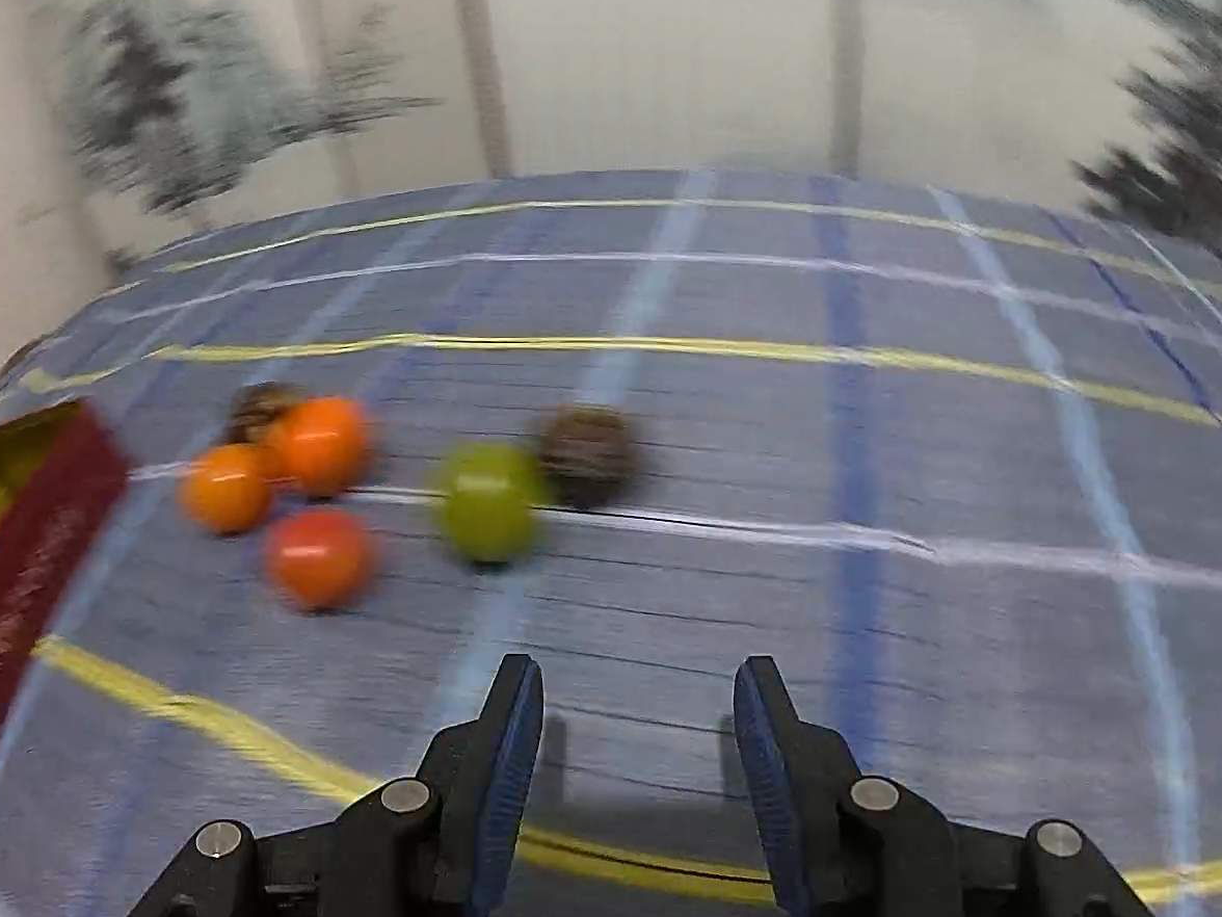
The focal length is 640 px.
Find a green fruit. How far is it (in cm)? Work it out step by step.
Pixel: (486, 482)
Endpoints: (489, 442), (489, 564)
Size in the image = 564 − 442 = 122 px
Actual size ≈ 3.7 cm
Depth = focal length × actual size / size in the image = 640 × 3.7 / 122 = 19.4 cm
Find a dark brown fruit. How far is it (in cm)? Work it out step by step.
Pixel: (585, 449)
Endpoints: (572, 404), (605, 504)
Size in the image = √((605 − 572)² + (504 − 404)²) = 105 px
Actual size ≈ 3.6 cm
Depth = focal length × actual size / size in the image = 640 × 3.6 / 105 = 21.9 cm
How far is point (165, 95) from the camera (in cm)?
94.0
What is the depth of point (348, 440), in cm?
22.2
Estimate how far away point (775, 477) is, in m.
0.221
